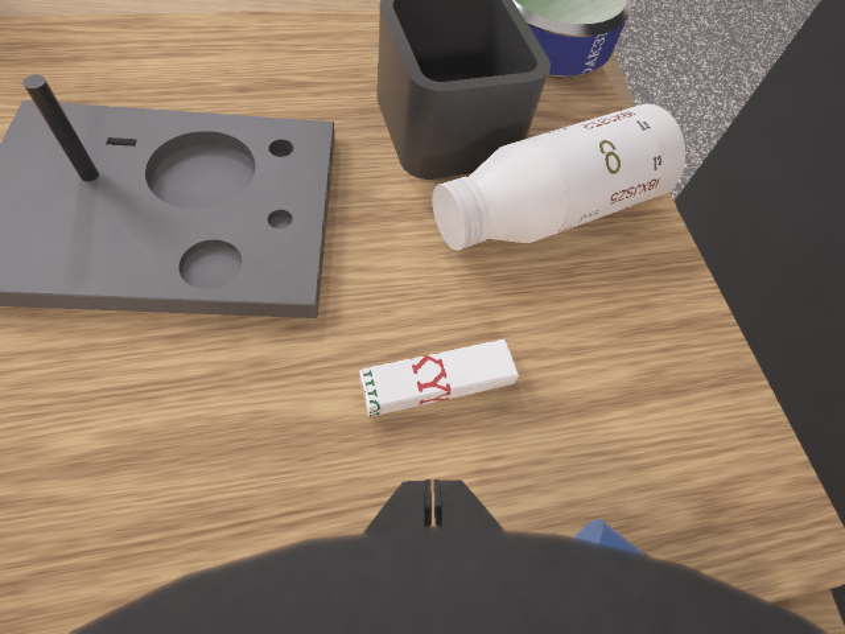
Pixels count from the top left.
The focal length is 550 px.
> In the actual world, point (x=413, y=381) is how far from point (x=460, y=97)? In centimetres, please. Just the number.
13
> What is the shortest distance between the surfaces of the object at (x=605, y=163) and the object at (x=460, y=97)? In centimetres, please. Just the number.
1
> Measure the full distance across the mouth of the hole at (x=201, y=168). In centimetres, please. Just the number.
5
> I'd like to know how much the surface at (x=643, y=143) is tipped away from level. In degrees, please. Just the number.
24
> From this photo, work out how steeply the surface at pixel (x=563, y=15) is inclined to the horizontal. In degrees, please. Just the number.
1
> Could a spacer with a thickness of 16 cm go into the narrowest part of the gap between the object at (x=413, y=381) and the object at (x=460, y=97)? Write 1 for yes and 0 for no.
0
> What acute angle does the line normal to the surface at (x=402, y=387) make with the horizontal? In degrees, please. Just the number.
90
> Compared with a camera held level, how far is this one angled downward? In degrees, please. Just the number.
60
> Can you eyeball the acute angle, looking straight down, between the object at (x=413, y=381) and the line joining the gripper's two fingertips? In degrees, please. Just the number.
15
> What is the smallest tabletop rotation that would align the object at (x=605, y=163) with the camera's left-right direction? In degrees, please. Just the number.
26
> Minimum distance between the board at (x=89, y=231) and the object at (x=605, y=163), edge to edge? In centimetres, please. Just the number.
5
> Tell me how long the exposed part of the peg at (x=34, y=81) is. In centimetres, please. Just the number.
5
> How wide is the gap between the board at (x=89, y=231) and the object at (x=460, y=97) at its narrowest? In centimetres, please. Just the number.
3
